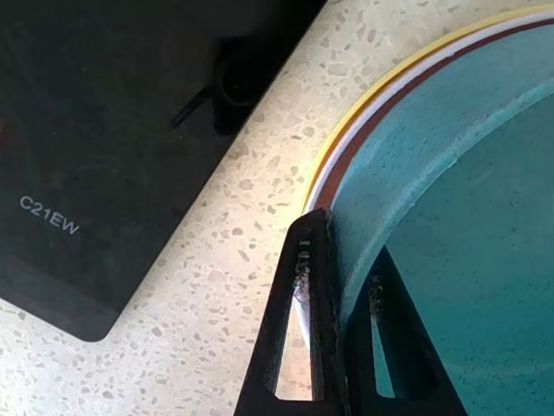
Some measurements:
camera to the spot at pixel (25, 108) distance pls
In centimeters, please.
~17.9 centimeters
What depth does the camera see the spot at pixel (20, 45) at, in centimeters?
~17.1 centimeters
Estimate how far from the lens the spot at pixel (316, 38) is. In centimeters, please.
~17.3 centimeters
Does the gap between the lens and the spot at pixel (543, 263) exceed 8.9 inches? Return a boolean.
false
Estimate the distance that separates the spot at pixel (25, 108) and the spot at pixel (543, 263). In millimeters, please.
~163 millimeters
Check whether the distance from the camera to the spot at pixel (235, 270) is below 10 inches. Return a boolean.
true
